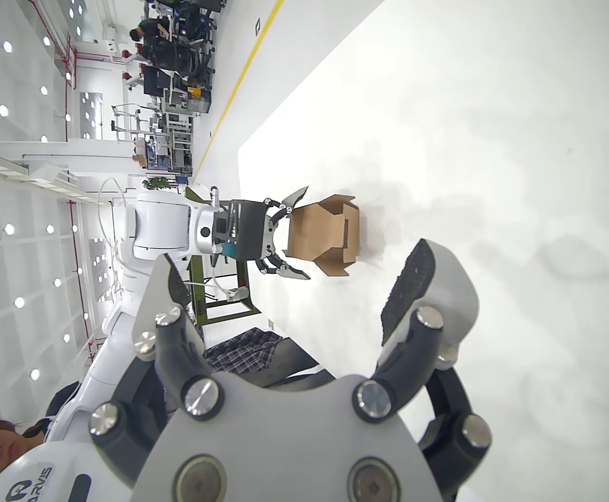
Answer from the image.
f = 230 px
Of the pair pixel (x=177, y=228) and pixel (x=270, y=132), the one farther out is pixel (x=270, y=132).
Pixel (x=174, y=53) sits 123.7 in from the camera.
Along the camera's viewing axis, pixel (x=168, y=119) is 172.8 in out.
